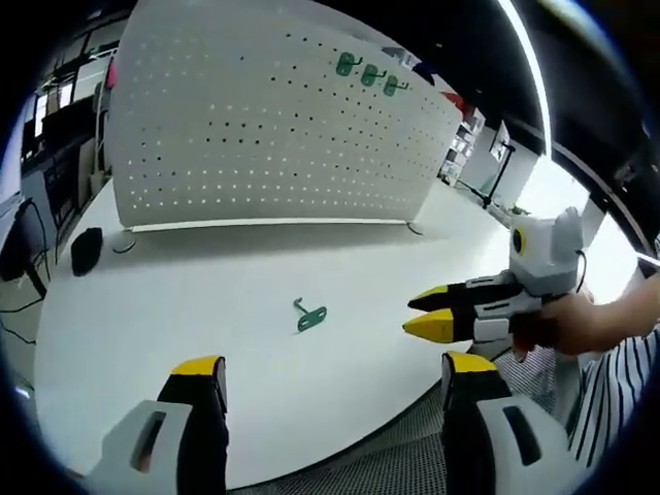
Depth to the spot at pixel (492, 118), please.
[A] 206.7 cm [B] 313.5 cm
[B] 313.5 cm
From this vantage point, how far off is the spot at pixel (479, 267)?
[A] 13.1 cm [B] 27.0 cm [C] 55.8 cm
[C] 55.8 cm
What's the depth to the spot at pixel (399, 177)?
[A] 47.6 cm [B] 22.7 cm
[A] 47.6 cm
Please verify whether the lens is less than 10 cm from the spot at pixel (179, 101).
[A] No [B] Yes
[A] No
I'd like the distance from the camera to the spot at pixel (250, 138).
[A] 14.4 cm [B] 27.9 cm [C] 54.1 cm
[B] 27.9 cm
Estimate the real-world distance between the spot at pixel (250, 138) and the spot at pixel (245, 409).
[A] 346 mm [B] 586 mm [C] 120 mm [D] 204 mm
[A] 346 mm
